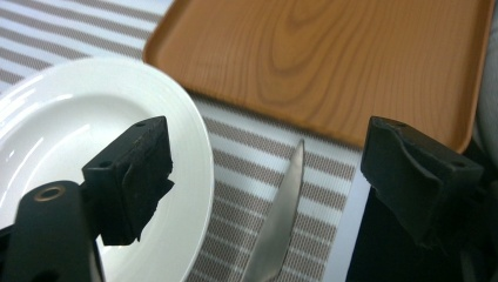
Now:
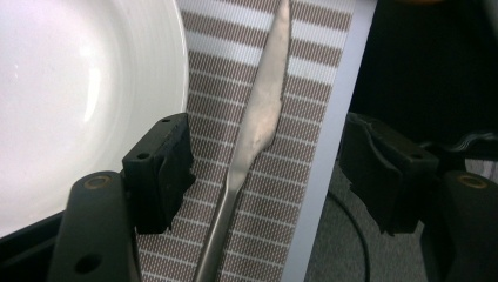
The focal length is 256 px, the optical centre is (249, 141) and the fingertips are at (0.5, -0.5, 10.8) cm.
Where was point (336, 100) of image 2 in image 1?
[341, 242]
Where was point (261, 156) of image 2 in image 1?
out of view
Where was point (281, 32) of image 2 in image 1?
[294, 176]
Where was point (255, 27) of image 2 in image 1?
[273, 169]
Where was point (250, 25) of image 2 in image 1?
[270, 167]
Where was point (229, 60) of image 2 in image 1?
[249, 193]
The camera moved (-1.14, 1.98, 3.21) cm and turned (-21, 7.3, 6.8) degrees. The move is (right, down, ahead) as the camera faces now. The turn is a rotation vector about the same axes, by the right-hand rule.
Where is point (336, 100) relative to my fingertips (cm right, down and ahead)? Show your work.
In image 1: (341, 242)
Lens distortion: small
Corrected for the turn = (341, 242) rotated by (21, -7.3, -6.8) degrees = (306, 133)
Disparity in y = 133 - 100 = 33 px
Pixels from centre = 133 - 141 = -8 px
Depth = (focal length · move down - pixels from centre · move ahead) / disparity = (256 · 1.98 - (-8) · 3.21) / 33 = (506.88 - (-25.68)) / 33 = 532.56 / 33 = 16.1 cm
Right of the camera = (x - centre x) · depth / focal length = (336 - 249) · 16.1 / 256 = 5.5 cm
Down from the camera = (y - centre y) · depth / focal length = (100 - 141) · 16.1 / 256 = -2.6 cm
From the fingertips = (right, down, depth) - fingertips = (5.5, -2.6, 16.1) - (0.5, -0.5, 10.8) = (5.0, -2.1, 5.3) cm
Is that point where the fingertips would close? no
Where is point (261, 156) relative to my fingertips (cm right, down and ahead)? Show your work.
In image 1: out of view, so can't triangulate
Depth ≈ 15.8 cm
Right of the camera = (x - centre x) · depth / focal length = (261 - 249) · 15.8 / 256 = 0.7 cm
Down from the camera = (y - centre y) · depth / focal length = (156 - 141) · 15.8 / 256 = 0.9 cm
From the fingertips = (right, down, depth) - fingertips = (0.7, 0.9, 15.8) - (0.5, -0.5, 10.8) = (0.2, 1.4, 5.0) cm
Is that point where the fingertips would close? no
